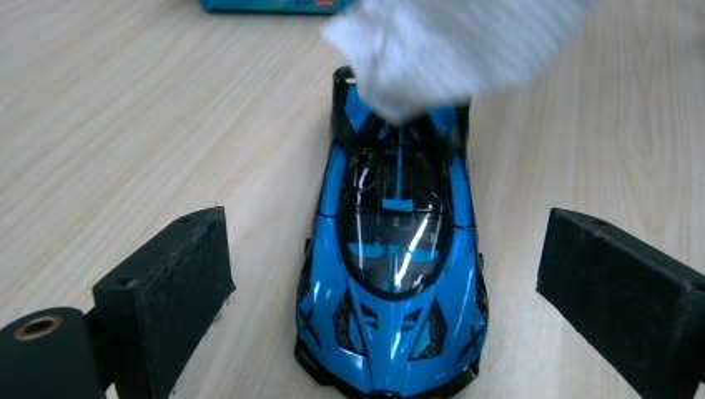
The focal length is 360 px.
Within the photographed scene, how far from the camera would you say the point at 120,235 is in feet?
0.545

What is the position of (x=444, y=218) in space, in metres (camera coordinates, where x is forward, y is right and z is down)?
(0.143, 0.037, 0.007)

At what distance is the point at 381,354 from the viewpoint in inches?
4.81

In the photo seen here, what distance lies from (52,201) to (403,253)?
0.569 ft

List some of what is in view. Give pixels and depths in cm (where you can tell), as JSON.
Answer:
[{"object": "tissue", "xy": [441, 45]}, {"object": "car", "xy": [396, 266], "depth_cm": 13.4}]

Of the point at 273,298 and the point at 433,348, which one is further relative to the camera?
the point at 273,298

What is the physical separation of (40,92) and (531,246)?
0.964ft

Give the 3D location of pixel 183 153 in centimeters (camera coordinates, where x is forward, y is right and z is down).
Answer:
(19.4, -9.1, -2.5)

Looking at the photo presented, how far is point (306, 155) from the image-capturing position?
0.635ft

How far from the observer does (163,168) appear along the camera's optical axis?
0.188 m

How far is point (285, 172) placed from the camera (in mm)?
187

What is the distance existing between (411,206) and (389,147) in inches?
1.24

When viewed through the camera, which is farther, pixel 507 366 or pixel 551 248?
pixel 507 366

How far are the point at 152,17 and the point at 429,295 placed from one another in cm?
28.5

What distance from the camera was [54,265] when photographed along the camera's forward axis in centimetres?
15.8

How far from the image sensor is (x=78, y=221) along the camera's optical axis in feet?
0.559

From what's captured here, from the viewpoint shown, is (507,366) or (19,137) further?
(19,137)

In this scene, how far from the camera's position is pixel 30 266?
158 mm
